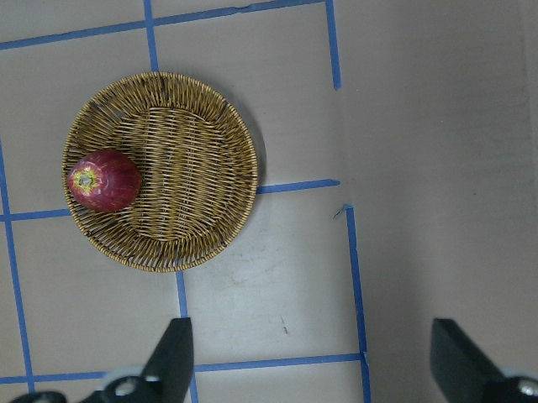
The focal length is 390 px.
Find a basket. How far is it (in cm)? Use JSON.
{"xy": [187, 140], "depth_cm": 52.0}
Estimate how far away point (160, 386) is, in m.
0.112
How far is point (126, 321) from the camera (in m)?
0.542
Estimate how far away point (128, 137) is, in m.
0.523
